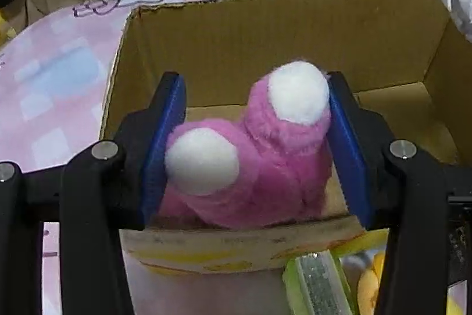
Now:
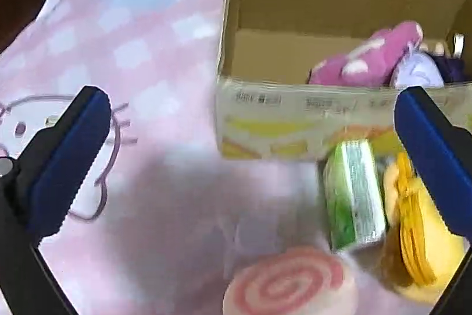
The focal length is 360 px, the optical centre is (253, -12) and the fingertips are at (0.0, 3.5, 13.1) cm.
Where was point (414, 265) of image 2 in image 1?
out of view
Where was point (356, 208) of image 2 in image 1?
out of view
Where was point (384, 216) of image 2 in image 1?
out of view
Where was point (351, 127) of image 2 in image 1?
[302, 246]
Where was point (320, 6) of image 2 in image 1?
[254, 71]
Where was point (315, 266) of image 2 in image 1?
out of view
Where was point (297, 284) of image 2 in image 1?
out of view
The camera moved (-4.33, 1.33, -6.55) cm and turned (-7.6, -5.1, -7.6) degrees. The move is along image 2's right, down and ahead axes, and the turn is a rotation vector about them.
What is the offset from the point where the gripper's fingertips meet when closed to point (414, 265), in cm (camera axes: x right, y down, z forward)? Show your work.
In image 1: out of view, so can't triangulate
Depth by eye ≈ 14.9 cm
Right of the camera ≈ 9.6 cm
Down from the camera ≈ 16.4 cm
Offset = (right, down, depth) - fingertips = (9.6, 16.4, 14.9) - (0.0, 3.5, 13.1) = (9.6, 12.9, 1.8) cm
Is that point where the fingertips would close? no
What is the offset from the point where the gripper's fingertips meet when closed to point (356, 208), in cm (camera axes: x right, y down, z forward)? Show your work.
In image 1: out of view, so can't triangulate
Depth by eye ≈ 19.2 cm
Right of the camera ≈ 6.6 cm
Down from the camera ≈ 14.1 cm
Offset = (right, down, depth) - fingertips = (6.6, 14.1, 19.2) - (0.0, 3.5, 13.1) = (6.6, 10.6, 6.1) cm
Is that point where the fingertips would close? no
